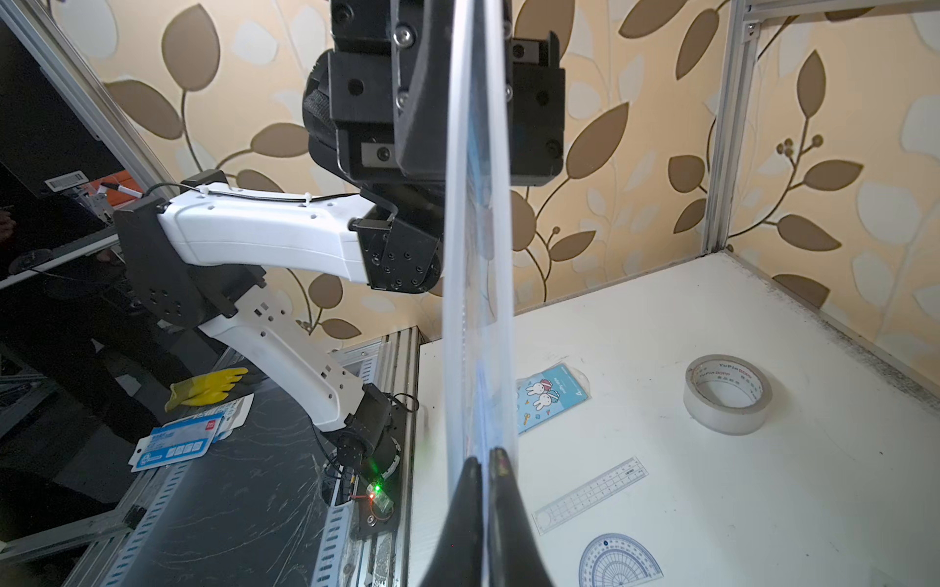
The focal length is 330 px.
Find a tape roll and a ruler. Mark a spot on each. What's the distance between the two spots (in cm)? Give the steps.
Tape roll: pixel (729, 394), depth ~ 46.7 cm
Ruler: pixel (628, 471), depth ~ 44.0 cm
Offset across the image ~ 17.9 cm
Depth offset = 46.7 - 44.0 = 2.7 cm
Straight-line distance = sqrt(offset across the image**2 + depth offset**2) = sqrt(17.9**2 + 2.7**2) = 18.1 cm
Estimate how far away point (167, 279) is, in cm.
29.5
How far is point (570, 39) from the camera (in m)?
0.551
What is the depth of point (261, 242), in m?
0.280
